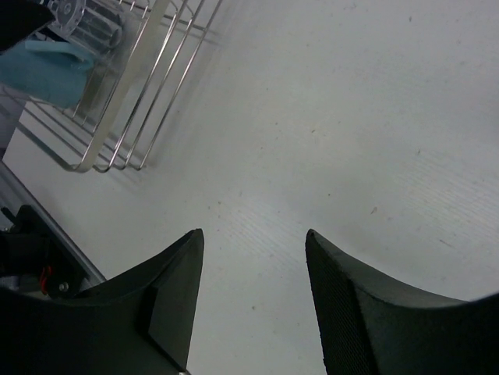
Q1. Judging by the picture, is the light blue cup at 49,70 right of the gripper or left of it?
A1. Left

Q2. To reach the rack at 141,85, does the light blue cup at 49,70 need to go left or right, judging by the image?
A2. Right

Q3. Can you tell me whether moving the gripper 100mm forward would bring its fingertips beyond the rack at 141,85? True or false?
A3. False

